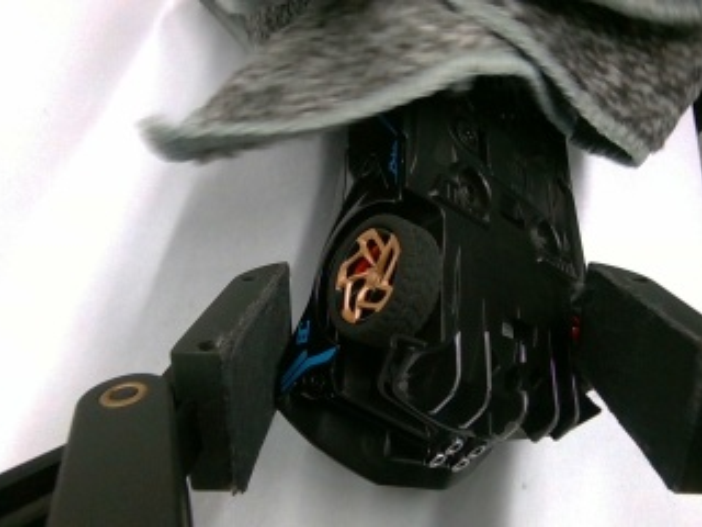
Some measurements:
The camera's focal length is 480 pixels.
Let me know how far beyond the point at (492, 337) the point at (667, 203) sits along the viewing direction.
Answer: The gap is 8.1 cm.
distance from camera to the black toy car at (446, 297)?
Answer: 7.0 cm, roughly.
Compare the depth of the point at (545, 446) and the point at (88, 146); which is closer to the camera?
Answer: The point at (545, 446) sits closer.
If I'm looking through this camera, how far away is the point at (156, 163)?
Answer: Its depth is about 14.9 cm.
I need to know which is nearer the camera, the point at (402, 328) or the point at (286, 275).
Answer: That's the point at (402, 328).
How much is the distance from the point at (667, 203) to the point at (545, 446)?
Answer: Roughly 9.7 cm in a straight line.
